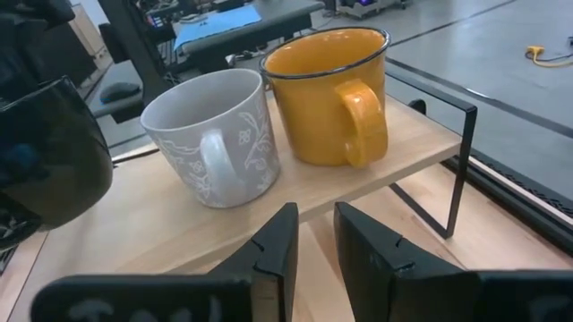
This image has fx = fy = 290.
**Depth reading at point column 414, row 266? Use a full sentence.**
Point column 414, row 266 lies at roughly 6.0 cm from the camera.

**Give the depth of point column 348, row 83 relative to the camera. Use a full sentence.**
From where the picture was taken, point column 348, row 83 is about 21.1 cm away.

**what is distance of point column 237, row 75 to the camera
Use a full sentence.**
The distance between the lens and point column 237, row 75 is 26.2 cm.

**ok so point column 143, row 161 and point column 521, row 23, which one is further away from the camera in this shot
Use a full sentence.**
In this photo, of point column 143, row 161 and point column 521, row 23, the more distant one is point column 521, row 23.

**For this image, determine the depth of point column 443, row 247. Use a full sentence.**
Relative to the camera, point column 443, row 247 sits at a depth of 33.5 cm.

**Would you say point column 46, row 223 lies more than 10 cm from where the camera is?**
yes

